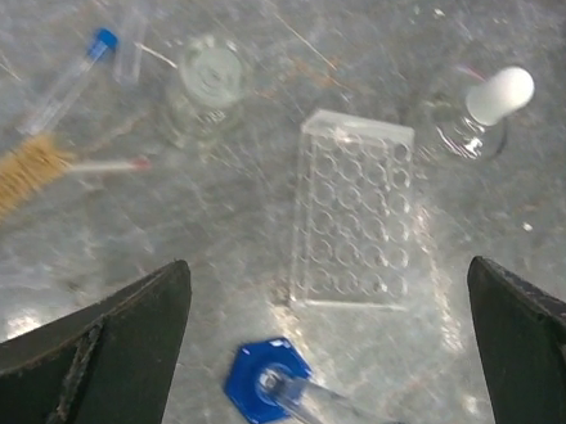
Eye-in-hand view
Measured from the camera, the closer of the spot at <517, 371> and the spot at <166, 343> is the spot at <517, 371>.
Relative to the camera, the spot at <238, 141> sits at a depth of 0.354 metres.
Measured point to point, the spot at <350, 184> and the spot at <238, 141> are 0.087 metres apart.
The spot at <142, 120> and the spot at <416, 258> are 0.221 metres apart.
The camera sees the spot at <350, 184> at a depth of 0.371 metres.
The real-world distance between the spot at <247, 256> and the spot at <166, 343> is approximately 0.212 metres.
